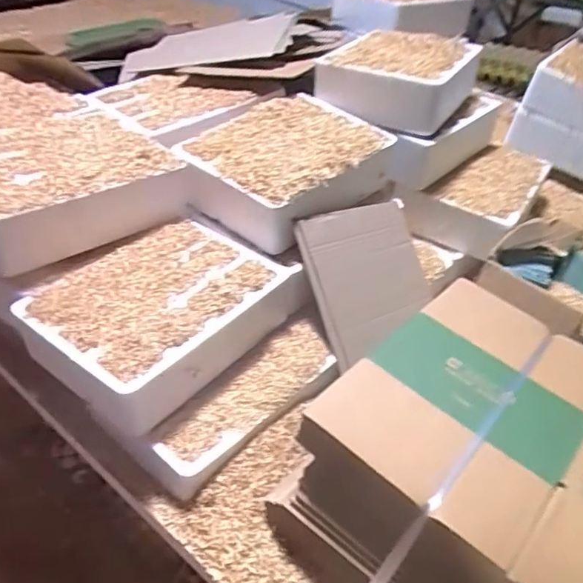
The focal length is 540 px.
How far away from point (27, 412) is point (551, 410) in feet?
4.643

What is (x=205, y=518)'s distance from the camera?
508 mm

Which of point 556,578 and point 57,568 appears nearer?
point 556,578

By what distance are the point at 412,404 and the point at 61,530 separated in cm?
113.6

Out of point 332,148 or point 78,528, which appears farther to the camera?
point 78,528

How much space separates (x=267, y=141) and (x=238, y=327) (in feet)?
0.895

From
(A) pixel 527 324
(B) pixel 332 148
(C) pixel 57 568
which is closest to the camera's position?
(A) pixel 527 324

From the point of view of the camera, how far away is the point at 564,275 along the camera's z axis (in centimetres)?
72.8

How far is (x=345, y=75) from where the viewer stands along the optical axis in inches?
30.84

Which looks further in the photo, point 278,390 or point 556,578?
point 278,390

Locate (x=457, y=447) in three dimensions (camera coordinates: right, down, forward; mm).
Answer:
(132, 124, 417)

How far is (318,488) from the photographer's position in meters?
0.459

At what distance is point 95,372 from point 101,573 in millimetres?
888

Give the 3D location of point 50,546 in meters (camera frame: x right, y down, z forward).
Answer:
(-0.561, 0.592, 1.222)

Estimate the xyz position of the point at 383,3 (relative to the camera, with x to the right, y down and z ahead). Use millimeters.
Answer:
(189, -587, 1146)

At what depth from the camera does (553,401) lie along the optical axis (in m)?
0.474

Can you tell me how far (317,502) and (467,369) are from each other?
7.13 inches

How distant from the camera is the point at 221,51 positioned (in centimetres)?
113.5

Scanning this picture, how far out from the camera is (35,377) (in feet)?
2.101

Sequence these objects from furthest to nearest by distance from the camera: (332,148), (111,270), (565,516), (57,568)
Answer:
1. (57,568)
2. (332,148)
3. (111,270)
4. (565,516)

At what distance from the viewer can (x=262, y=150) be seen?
0.703m

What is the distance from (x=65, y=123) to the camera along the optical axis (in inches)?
28.88

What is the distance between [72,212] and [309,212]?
27.2 centimetres
